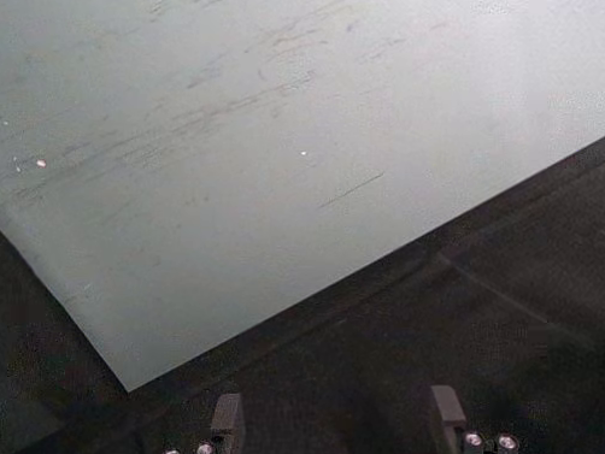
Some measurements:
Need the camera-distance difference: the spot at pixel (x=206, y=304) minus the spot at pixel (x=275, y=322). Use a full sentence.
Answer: From the viewpoint, the spot at pixel (x=206, y=304) is farther than the spot at pixel (x=275, y=322) by approximately 32.3 cm.
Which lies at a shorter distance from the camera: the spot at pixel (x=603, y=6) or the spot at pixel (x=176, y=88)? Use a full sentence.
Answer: Weighing the spot at pixel (x=603, y=6) against the spot at pixel (x=176, y=88) for camera distance, the nearer is the spot at pixel (x=176, y=88).
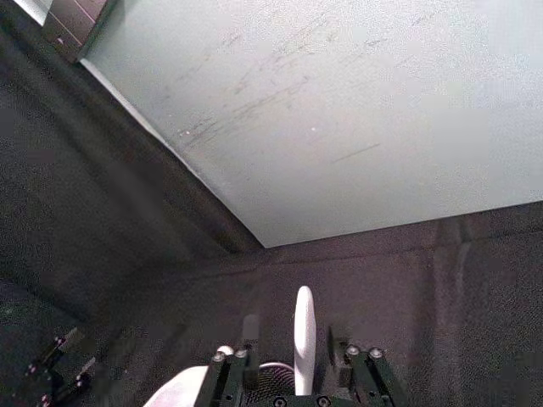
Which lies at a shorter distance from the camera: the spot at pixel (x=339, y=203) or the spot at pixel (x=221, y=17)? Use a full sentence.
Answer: Weighing the spot at pixel (x=339, y=203) against the spot at pixel (x=221, y=17) for camera distance, the nearer is the spot at pixel (x=221, y=17).
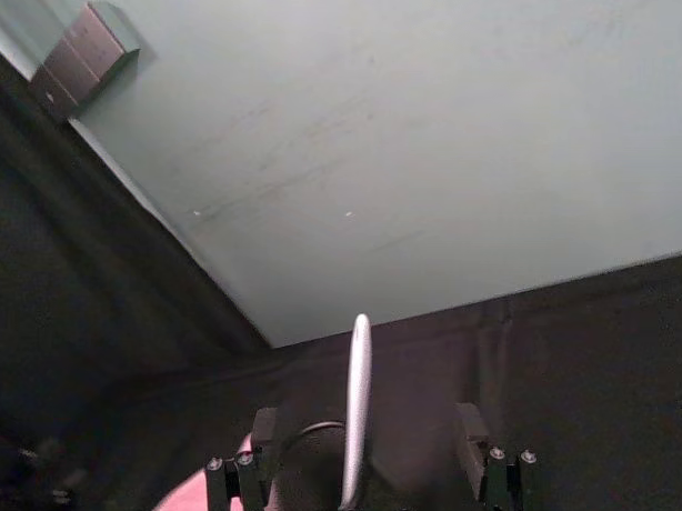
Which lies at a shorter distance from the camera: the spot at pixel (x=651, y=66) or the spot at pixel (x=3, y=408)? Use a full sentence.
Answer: Weighing the spot at pixel (x=651, y=66) against the spot at pixel (x=3, y=408) for camera distance, the nearer is the spot at pixel (x=651, y=66).
